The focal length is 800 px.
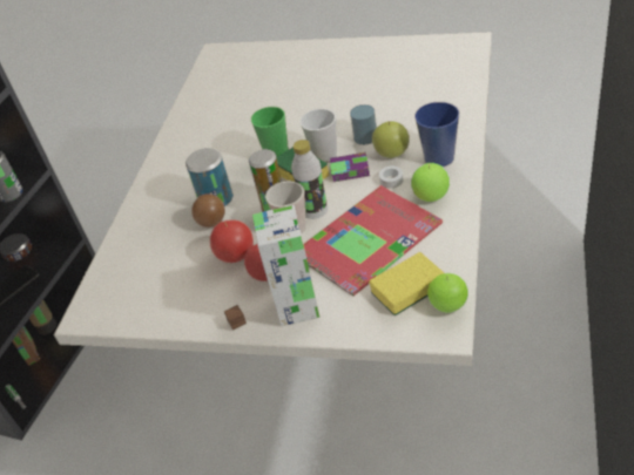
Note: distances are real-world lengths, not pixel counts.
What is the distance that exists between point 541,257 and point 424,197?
97.7 cm

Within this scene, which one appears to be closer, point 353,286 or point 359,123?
point 353,286

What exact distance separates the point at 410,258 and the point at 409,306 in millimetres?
92

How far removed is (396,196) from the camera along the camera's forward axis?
155.7 centimetres

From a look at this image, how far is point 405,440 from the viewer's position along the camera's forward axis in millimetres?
1992

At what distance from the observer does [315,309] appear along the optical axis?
135.8 cm

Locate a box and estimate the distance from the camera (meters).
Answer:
(349, 167), 1.624 meters

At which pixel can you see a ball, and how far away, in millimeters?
(208, 210), 1543 millimeters

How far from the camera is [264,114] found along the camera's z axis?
1.682m

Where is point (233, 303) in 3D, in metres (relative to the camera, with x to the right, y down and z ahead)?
(-0.151, 0.118, 1.433)

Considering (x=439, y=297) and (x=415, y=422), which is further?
(x=415, y=422)

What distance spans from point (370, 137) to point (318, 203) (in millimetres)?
241

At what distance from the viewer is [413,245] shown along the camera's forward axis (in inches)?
57.48

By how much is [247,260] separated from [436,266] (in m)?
0.336

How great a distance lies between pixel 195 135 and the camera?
5.998ft

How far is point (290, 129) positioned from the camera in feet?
5.865

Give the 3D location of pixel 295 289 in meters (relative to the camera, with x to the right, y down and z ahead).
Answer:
(-0.036, 0.086, 1.317)

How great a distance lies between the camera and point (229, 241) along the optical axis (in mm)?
1454

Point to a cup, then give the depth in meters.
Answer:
[439,137], 1.549 meters

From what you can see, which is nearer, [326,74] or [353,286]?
[353,286]
